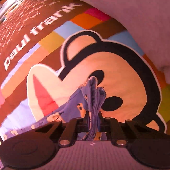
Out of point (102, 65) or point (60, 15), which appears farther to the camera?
point (60, 15)

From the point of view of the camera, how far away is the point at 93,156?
44 millimetres

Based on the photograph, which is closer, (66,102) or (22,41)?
(66,102)

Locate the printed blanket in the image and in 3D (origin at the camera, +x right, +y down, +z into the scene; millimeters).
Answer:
(124,78), at (85, -14, 195)

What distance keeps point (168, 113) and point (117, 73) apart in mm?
154

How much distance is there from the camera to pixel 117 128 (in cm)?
7.6

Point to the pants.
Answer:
(92, 94)

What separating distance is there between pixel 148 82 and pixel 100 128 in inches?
6.12

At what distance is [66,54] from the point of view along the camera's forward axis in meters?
0.246

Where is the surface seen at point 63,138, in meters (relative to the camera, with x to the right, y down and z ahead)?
(-0.016, 0.039, 0.063)

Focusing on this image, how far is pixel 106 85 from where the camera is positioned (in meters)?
0.204

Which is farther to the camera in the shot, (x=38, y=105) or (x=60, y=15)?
(x=60, y=15)

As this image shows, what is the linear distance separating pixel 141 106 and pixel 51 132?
17.8 centimetres

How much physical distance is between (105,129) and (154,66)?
0.185 m

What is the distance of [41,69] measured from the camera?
0.858ft

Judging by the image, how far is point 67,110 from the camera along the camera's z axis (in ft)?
0.681

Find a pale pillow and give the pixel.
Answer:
(157,32)

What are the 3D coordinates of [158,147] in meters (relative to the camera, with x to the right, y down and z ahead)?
(0.047, 0.040, 0.040)

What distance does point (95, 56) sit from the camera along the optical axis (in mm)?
222

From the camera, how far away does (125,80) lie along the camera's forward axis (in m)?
0.194
